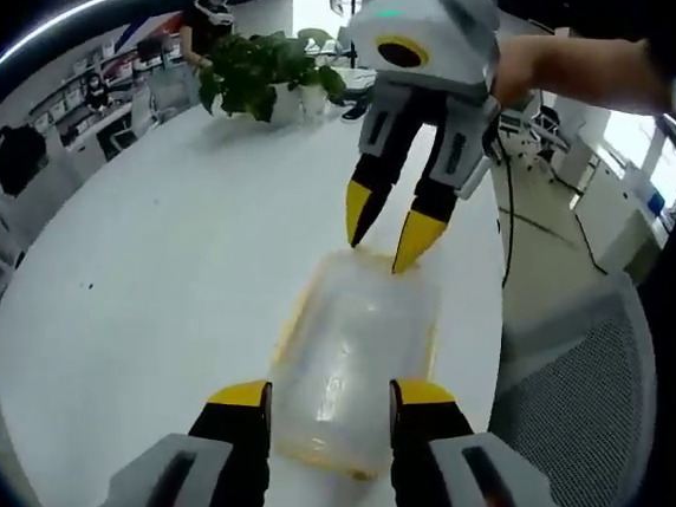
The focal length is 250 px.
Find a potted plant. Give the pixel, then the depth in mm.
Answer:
(255, 73), 436 mm

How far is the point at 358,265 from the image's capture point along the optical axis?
31.0 centimetres

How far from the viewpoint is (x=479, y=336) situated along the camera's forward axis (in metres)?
0.248

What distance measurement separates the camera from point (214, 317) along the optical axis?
0.257m

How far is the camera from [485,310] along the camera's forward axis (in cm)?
27.0

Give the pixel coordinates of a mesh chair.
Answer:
(569,404)

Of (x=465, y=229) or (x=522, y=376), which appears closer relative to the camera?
(x=522, y=376)

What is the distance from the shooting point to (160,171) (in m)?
0.485

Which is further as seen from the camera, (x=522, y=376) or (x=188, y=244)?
(x=188, y=244)

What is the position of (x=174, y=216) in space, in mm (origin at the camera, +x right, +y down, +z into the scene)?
(-287, -67, 370)

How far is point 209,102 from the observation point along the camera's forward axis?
448 millimetres

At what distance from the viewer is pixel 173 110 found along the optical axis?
4.654ft

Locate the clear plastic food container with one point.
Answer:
(356, 357)

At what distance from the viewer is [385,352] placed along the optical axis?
23.8 centimetres

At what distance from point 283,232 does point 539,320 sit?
353 millimetres

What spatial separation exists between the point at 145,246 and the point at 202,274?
151 mm

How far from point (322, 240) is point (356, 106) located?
57.1cm

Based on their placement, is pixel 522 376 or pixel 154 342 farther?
pixel 154 342

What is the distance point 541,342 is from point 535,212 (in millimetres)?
2152

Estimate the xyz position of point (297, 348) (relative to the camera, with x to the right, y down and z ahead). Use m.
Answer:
(-0.042, 0.095, 0.240)
